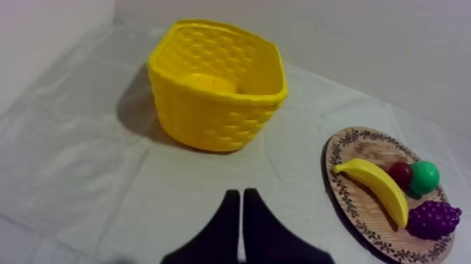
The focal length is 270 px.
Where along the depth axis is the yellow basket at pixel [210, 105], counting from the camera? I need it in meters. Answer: 0.314 meters
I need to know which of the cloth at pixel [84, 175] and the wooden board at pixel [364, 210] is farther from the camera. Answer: the wooden board
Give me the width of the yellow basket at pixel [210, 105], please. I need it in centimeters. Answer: 17.2 centimeters
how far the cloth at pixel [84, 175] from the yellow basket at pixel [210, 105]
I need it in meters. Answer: 0.185 meters
